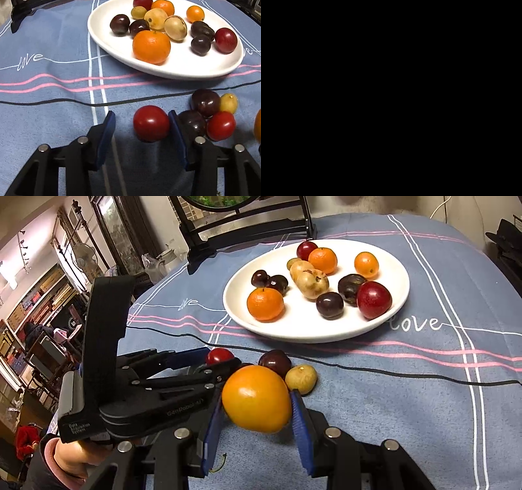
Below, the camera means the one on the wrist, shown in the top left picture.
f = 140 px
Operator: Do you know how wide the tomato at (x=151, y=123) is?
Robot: 29 mm
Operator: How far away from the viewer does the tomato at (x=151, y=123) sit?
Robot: 100 mm
